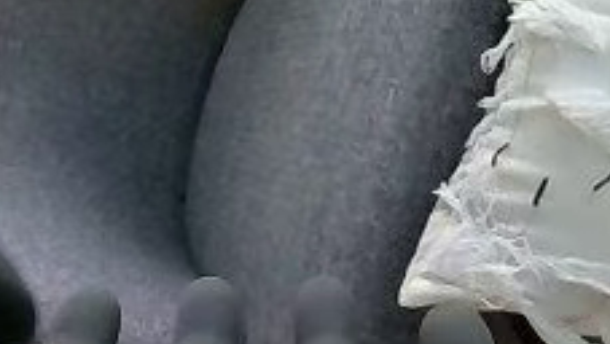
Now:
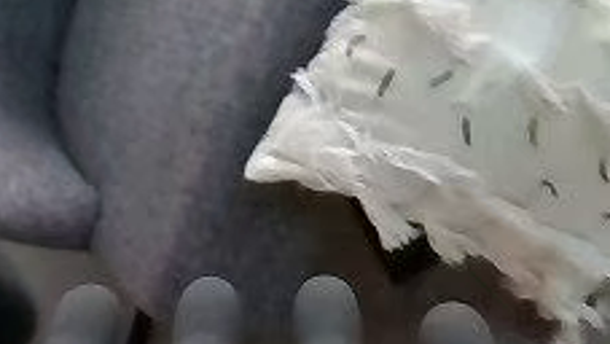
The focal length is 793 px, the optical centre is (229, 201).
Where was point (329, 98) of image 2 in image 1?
[479, 212]
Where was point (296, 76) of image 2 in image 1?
[440, 192]
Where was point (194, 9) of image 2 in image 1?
[322, 131]
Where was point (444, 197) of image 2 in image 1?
out of view
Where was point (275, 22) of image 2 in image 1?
[409, 138]
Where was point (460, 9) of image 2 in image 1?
out of view
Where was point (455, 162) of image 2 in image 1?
out of view
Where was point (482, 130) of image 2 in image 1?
out of view
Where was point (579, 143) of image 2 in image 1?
out of view
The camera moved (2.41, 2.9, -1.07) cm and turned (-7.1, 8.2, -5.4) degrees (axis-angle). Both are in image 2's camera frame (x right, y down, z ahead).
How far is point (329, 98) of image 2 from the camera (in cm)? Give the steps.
Same point in image 1: (479, 212)
Lens distortion: small
Without the rotation = (479, 212) rotated by (7.1, -8.2, 5.4) degrees = (362, 132)
Parallax in y = 132 - 98 = 34 px
Pixels from centre = 132 - 201 = -69 px
Depth = (focal length × move down - pixels from centre × move ahead) / parallax = (793 × 2.9 - (-69) × (-1.07)) / 34 = (2299.7 - 73.83) / 34 = 2225.87 / 34 = 65.5 cm
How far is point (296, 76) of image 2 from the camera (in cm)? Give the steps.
Same point in image 1: (440, 192)
Lens distortion: small
Without the rotation = (440, 192) rotated by (7.1, -8.2, 5.4) degrees = (328, 109)
Parallax in y = 109 - 76 = 33 px
Pixels from centre = 109 - 201 = -92 px
Depth = (focal length × move down - pixels from centre × move ahead) / parallax = (793 × 2.9 - (-92) × (-1.07)) / 33 = (2299.7 - 98.44) / 33 = 2201.26 / 33 = 66.7 cm
